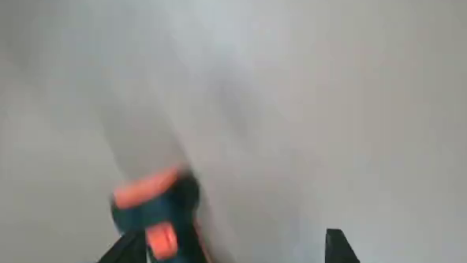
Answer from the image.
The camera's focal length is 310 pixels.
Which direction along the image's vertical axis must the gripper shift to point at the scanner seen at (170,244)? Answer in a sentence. That's a move down.
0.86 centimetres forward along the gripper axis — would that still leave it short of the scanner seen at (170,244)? Yes.
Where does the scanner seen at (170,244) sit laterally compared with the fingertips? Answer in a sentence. It's 4.1 centimetres to the left.
